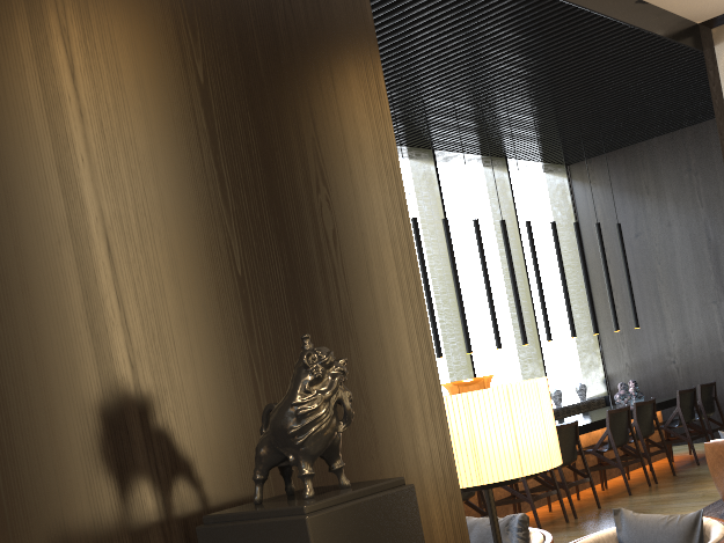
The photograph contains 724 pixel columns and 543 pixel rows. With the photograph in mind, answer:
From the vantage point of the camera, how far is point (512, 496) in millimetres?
8698

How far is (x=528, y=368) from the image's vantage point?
1260 cm

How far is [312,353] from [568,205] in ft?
41.9

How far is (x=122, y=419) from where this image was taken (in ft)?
5.04

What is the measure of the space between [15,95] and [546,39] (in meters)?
7.51

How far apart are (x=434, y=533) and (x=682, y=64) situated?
8841 millimetres

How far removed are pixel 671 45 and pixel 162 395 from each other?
856 centimetres

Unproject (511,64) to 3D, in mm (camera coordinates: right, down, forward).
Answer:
(1294, -1770, 9059)

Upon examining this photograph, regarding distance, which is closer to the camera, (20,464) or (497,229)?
(20,464)

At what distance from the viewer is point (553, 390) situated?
42.2ft

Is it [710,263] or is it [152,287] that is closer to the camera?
[152,287]

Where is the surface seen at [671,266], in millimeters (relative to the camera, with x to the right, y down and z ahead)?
(3943, -66, 12976)

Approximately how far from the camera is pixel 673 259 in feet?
42.5

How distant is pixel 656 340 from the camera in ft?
43.0

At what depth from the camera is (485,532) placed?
4685mm

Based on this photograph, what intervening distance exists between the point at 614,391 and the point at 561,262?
334cm

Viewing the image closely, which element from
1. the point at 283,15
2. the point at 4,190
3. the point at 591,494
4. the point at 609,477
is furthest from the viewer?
the point at 609,477

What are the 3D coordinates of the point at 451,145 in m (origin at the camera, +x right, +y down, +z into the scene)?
(1.00, -1.39, 11.64)

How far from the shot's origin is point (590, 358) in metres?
13.7

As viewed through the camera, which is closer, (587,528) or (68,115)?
(68,115)

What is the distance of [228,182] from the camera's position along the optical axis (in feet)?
5.94

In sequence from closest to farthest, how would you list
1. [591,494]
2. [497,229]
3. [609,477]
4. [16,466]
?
[16,466] → [591,494] → [609,477] → [497,229]

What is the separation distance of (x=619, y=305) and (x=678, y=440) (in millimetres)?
3006
